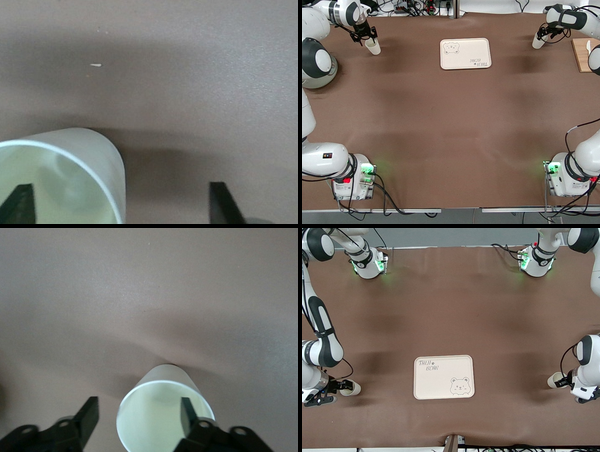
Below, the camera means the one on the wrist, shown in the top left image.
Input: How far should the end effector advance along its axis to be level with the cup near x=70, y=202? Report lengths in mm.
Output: 34 mm along the approach axis.
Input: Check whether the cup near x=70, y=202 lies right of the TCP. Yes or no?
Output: No
